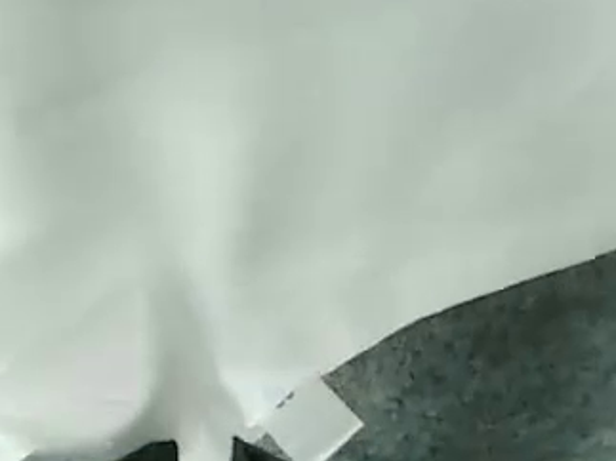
> Is the camera closer to the surface at (298, 442) than to the white shirt at pixel (191, 147)?
no
> How much more distant from the viewpoint is the surface at (397, 271) than the surface at (142, 77)? (Unit: m) Digits only.
0.026
> Estimate the distance from the camera to the surface at (353, 73). (Unit: m) Digits only.
0.151
> Can you tell me whether the surface at (546, 311) or the surface at (63, 208) is closer to the camera?
surface at (63, 208)
> What depth does the camera see the surface at (376, 322) at? (Unit: m) Digits only.
0.165
